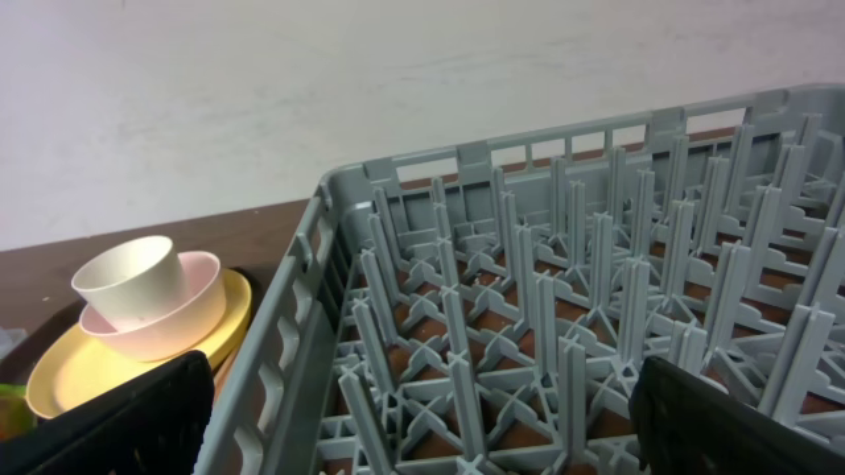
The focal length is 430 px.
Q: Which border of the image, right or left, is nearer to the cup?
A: left
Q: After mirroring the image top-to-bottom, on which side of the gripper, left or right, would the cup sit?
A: left
